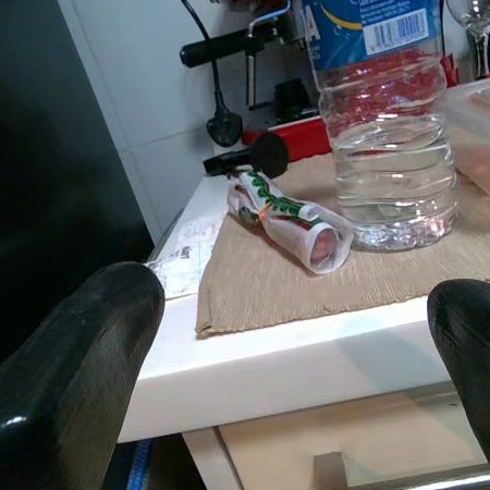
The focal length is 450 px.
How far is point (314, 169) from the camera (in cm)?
45.0
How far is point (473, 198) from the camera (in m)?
0.260
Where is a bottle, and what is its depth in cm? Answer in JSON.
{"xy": [374, 38], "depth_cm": 18.5}
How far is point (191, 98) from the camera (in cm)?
69.3
